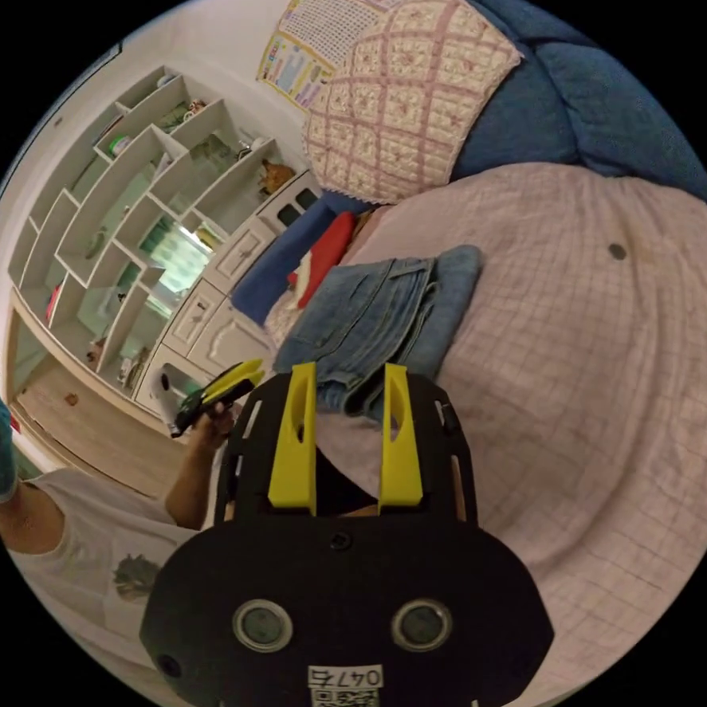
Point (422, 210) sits 50.6 centimetres from the camera.
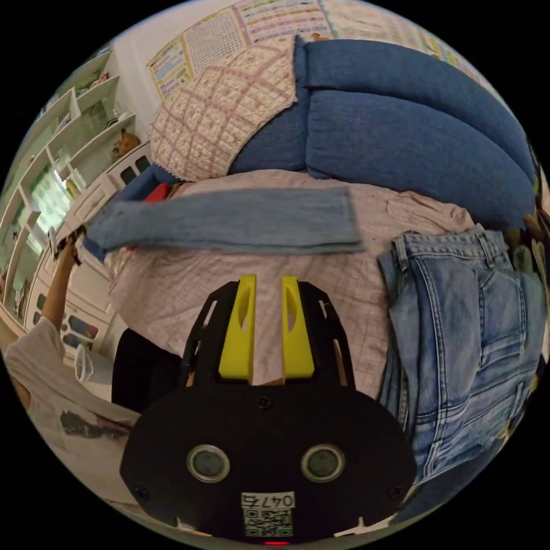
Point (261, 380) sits 23.8 centimetres from the camera.
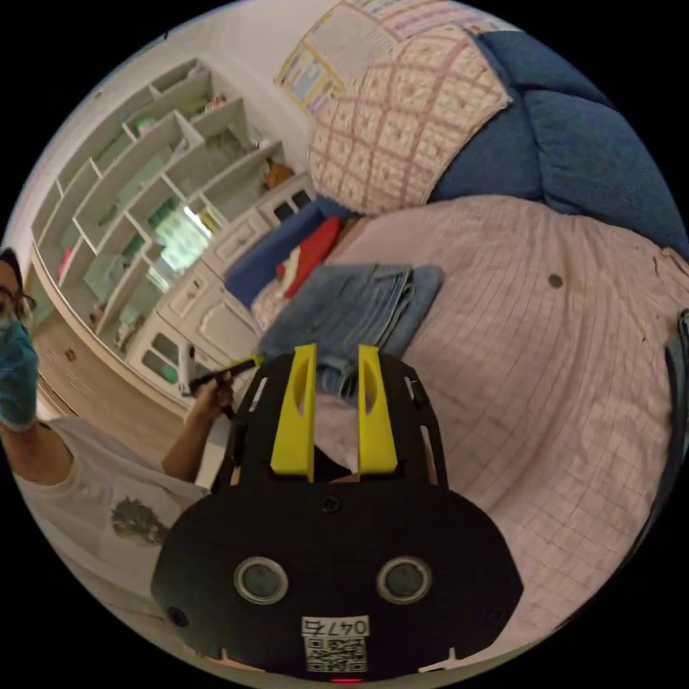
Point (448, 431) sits 18.4 centimetres from the camera.
